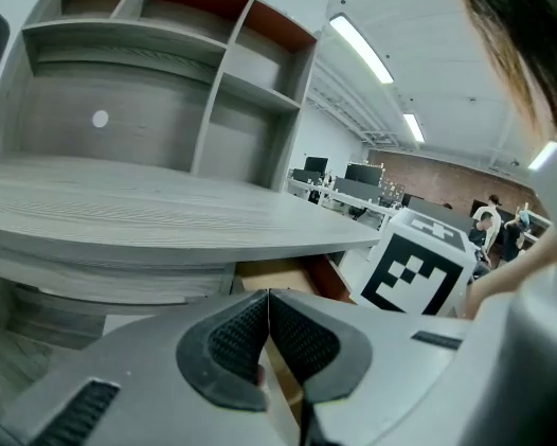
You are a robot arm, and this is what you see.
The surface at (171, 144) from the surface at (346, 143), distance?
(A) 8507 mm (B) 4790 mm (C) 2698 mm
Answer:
(B)
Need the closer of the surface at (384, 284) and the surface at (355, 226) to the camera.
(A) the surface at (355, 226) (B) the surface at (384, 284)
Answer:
(B)
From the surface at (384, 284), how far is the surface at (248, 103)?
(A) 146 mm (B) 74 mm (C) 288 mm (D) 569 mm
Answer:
(D)
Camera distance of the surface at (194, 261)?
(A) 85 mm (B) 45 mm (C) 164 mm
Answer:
(A)
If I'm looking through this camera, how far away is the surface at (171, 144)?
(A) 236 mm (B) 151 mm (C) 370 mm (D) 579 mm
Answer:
(C)
